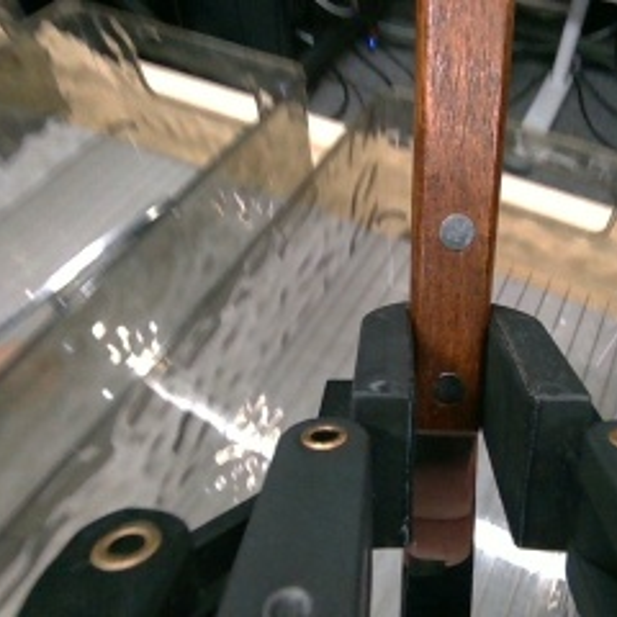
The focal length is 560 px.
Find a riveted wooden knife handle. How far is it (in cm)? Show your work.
Pixel: (464, 26)
Edge pixels: (411, 215), (494, 217)
Size in pixels = √((494 - 411)² + (217 - 215)²) = 83 px
Physical size ≈ 1.3 cm
Distance from the camera = focal length × physical size / size in pixels = 560 × 1.3 / 83 = 8.8 cm
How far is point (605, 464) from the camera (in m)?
0.064
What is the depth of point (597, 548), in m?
0.067
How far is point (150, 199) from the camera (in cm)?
31.9
